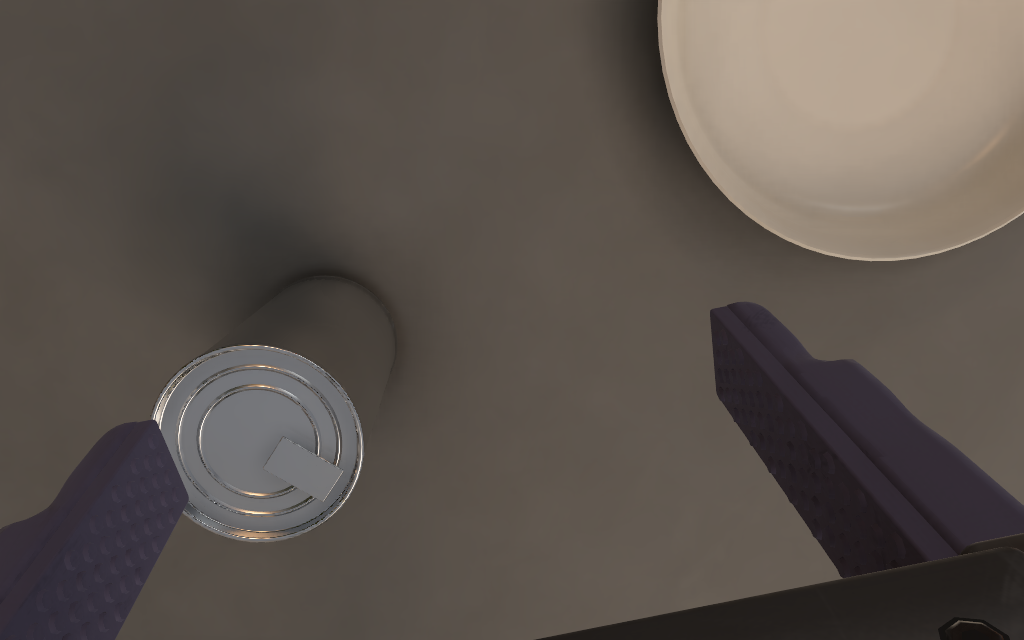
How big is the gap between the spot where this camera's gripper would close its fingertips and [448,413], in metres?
0.25

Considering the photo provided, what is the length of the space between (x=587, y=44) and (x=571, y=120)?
0.120 feet

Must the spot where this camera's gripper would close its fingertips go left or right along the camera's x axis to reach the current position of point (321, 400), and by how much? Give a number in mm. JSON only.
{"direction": "left", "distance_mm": 51}

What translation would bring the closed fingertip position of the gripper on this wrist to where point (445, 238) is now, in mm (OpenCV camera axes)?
(-20, -59, 229)

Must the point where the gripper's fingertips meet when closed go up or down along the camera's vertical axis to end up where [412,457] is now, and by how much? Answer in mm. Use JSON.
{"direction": "down", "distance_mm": 57}

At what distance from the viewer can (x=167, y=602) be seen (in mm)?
415

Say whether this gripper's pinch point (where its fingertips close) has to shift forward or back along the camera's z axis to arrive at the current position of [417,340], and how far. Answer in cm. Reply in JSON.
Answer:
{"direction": "forward", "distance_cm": 24.0}

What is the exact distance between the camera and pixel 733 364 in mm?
138

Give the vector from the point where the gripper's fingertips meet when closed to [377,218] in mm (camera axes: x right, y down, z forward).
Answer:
(-54, -68, 224)

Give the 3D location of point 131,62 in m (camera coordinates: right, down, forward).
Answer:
(-0.179, -0.121, 0.352)

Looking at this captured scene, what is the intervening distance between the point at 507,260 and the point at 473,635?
21.9cm

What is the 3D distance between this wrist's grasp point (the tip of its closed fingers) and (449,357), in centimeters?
24.4

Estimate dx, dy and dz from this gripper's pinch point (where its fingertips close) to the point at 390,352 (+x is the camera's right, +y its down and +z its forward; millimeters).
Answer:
(-45, -2, 209)

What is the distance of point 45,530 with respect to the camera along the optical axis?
11.5cm

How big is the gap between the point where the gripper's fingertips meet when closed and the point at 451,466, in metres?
0.27

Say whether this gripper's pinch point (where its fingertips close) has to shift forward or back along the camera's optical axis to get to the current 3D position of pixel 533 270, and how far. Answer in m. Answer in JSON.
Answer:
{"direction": "forward", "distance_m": 0.236}

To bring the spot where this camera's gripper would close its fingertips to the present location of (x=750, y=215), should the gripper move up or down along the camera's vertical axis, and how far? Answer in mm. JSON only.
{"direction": "up", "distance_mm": 64}

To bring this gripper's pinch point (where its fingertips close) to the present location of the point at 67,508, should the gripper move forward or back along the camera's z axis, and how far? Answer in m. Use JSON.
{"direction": "back", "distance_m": 0.031}

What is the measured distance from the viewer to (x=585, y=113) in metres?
0.37

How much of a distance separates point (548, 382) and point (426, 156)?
134 millimetres
